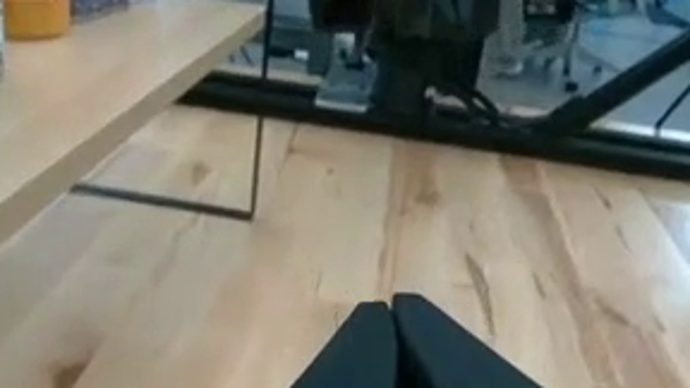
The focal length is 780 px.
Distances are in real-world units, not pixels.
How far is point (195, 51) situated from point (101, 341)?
153mm

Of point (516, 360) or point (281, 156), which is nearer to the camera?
point (516, 360)

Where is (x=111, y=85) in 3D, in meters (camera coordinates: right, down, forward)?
(-0.089, -0.042, 0.294)

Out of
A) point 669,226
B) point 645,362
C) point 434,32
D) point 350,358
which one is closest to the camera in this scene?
point 350,358

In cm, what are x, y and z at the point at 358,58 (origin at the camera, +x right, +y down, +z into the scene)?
(1.4, -15.2, 87.5)

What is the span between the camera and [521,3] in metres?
0.562

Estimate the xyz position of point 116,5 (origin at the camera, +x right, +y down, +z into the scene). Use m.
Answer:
(-0.121, -0.099, 0.406)

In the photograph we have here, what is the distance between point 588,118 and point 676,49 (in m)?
0.097

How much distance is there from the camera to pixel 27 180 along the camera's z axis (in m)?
0.205

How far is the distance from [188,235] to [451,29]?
217mm

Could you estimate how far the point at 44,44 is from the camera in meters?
0.330

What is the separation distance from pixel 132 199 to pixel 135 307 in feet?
0.464

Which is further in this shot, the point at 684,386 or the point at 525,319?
the point at 525,319

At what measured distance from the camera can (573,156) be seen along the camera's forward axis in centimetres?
74.6

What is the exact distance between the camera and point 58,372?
14.20 inches

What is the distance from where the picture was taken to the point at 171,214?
0.532 metres

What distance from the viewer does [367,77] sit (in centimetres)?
84.6

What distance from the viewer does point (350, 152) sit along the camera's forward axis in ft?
2.283

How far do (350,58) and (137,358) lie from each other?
555 millimetres

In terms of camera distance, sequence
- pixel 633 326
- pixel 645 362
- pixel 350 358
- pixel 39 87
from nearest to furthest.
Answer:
pixel 350 358 → pixel 39 87 → pixel 645 362 → pixel 633 326

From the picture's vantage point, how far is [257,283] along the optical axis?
1.512 feet

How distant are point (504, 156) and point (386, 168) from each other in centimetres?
13.9

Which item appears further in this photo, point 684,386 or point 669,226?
point 669,226
